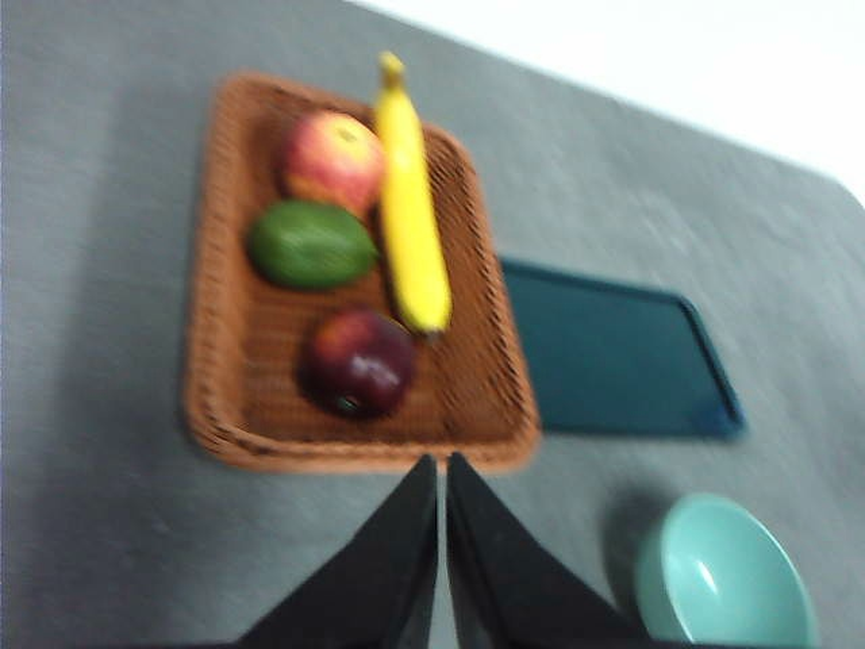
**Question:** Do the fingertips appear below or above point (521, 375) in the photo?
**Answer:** Below

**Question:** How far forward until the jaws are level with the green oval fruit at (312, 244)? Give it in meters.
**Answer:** Around 0.258 meters

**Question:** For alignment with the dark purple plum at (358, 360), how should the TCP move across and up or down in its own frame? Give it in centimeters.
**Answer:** 4.7 centimeters left, 6.5 centimeters down

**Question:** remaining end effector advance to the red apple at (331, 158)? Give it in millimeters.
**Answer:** Around 304 millimeters

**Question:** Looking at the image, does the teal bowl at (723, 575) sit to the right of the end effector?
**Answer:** Yes

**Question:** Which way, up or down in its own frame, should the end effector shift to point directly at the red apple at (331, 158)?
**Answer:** Up

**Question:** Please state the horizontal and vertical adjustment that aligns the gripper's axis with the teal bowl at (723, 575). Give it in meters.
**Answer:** 0.197 meters right, 0.247 meters down

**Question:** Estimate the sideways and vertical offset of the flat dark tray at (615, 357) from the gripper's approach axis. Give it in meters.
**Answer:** 0.147 meters right, 0.139 meters down

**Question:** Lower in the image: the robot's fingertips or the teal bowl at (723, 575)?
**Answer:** The teal bowl at (723, 575)

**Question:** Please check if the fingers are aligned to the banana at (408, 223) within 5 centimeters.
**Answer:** Yes

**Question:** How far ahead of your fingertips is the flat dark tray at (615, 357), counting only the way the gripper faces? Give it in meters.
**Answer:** Around 0.379 meters

